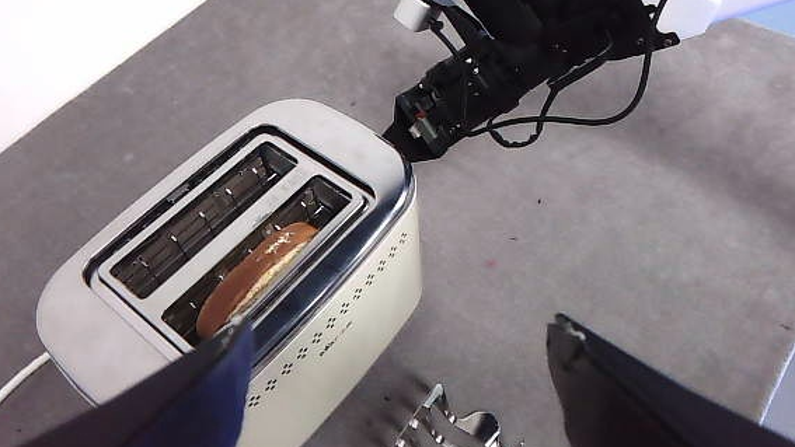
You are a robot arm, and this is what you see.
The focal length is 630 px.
**how long is the bread actually, not in the image
In millimeters, please. No need to be exact.**
98 millimeters

**If I'm looking through this camera, how far away is the toaster, in millimeters? No need to be exact.**
393 millimeters

**What's the z-distance of the bread from the camera, in millimeters? No need to be exact.**
413 millimeters

